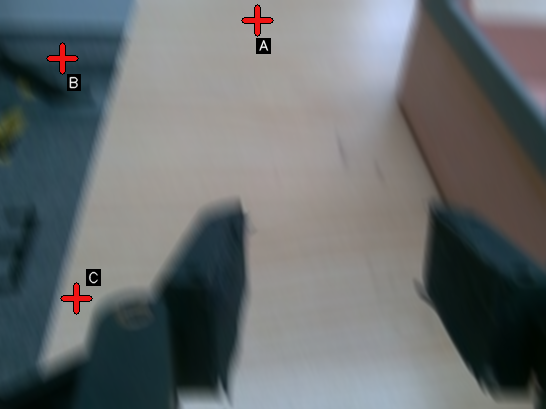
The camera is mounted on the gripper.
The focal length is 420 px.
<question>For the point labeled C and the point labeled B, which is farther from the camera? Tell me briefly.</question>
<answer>The point labeled B is the farther one.</answer>
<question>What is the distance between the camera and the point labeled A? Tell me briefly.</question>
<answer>The camera is 38.2 centimeters from the point labeled A.</answer>
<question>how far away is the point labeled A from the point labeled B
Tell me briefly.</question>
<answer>Straight line: 117.0 centimeters.</answer>
